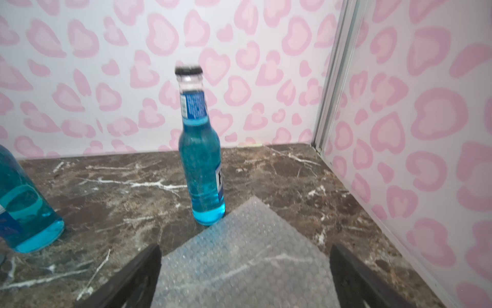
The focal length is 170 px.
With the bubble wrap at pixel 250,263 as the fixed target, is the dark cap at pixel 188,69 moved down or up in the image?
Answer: down
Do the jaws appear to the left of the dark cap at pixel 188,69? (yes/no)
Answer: no
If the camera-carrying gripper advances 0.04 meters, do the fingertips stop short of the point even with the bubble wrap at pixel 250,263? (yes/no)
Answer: yes
